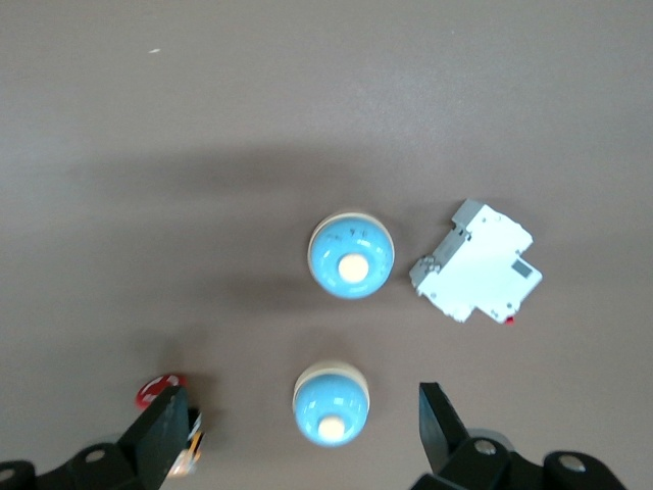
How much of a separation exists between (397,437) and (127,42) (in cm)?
37.0

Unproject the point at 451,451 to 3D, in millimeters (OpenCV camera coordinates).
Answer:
(35, 59, 112)

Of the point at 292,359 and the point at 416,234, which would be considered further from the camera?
the point at 292,359

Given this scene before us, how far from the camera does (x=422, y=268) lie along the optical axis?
283 millimetres

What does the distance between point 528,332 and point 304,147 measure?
8.94 inches

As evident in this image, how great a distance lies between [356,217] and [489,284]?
4.00 inches

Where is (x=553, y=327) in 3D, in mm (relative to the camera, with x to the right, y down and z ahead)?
(179, 64, 312)

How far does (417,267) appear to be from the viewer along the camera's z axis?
29.4 centimetres

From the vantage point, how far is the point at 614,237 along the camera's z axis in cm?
29.3

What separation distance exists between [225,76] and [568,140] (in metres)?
0.244

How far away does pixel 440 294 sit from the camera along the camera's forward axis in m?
0.272

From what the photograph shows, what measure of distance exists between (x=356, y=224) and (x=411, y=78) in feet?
0.350

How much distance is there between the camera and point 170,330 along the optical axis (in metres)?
0.319

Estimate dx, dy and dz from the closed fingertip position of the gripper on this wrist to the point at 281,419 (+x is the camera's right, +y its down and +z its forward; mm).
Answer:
(-30, 88, 174)

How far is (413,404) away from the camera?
0.332 m

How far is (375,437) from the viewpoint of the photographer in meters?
0.340

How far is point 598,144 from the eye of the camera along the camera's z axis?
277 millimetres

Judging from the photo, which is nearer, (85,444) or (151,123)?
(151,123)

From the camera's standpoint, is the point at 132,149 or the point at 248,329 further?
the point at 248,329

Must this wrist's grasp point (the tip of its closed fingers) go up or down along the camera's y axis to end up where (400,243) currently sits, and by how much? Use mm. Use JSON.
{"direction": "up", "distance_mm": 62}

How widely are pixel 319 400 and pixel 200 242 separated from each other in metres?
0.151

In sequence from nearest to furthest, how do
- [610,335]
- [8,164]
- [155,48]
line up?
[155,48] < [8,164] < [610,335]

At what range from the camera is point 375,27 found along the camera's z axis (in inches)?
10.28

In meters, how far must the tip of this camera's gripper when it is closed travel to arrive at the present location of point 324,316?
0.151

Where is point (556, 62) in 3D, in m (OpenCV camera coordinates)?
(0.154, -0.124, 0.264)

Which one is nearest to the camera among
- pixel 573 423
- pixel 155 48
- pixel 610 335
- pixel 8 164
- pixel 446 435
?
pixel 446 435

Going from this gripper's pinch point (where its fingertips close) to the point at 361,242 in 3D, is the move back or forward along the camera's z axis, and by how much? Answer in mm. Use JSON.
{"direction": "forward", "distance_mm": 99}
